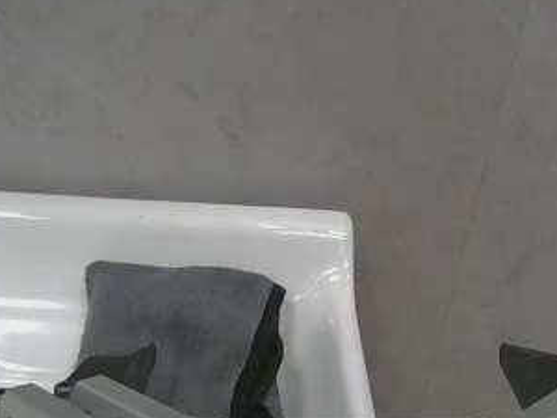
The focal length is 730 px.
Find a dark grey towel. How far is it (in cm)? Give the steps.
Pixel: (184, 335)
Opposite edges: (87, 326), (280, 350)
Size in pixels = √((280 − 87)² + (350 − 326)²) = 194 px
True size ≈ 9.9 cm
Depth = focal length × true size / size in pixels = 730 × 9.9 / 194 = 37.3 cm
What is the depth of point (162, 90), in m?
0.405
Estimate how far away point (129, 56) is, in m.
0.393
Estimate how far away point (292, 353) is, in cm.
39.1
